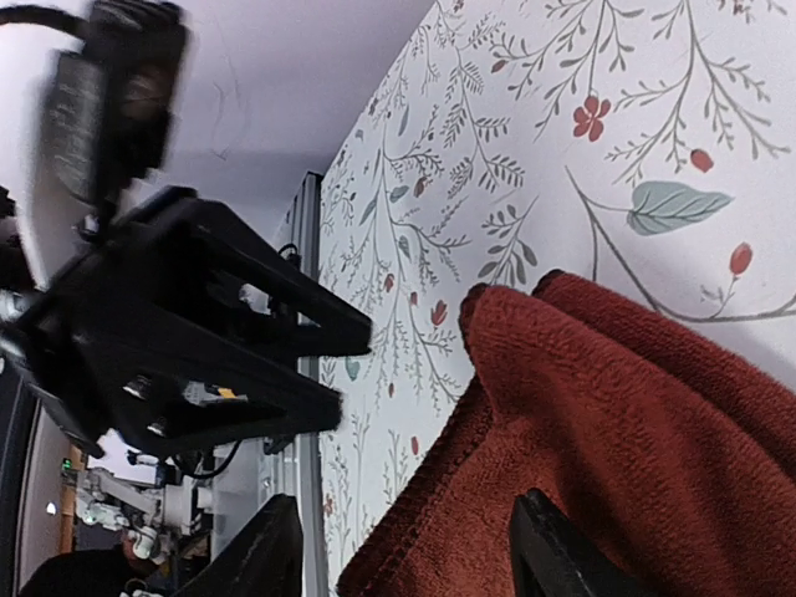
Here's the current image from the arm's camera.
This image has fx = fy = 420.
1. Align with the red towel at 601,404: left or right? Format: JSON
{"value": "right"}
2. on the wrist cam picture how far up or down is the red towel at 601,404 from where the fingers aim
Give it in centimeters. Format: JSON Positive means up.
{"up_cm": 3.4}
